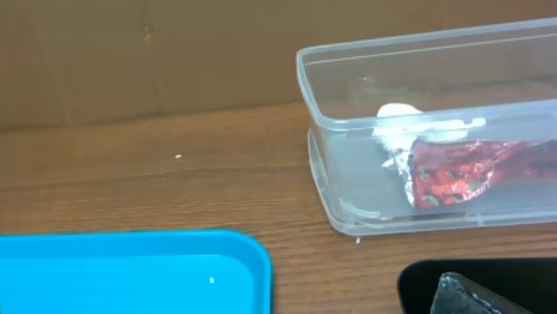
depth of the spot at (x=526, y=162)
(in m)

Roughly 0.380 m from the viewpoint.

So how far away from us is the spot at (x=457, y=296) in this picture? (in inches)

Depth: 3.7 in.

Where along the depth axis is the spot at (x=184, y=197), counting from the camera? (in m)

0.455 m from the camera.

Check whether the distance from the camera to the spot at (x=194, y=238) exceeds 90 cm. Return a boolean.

False

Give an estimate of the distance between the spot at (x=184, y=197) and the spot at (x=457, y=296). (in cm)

Estimated: 38.5 cm.

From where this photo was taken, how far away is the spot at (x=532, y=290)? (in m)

0.306 m from the camera.

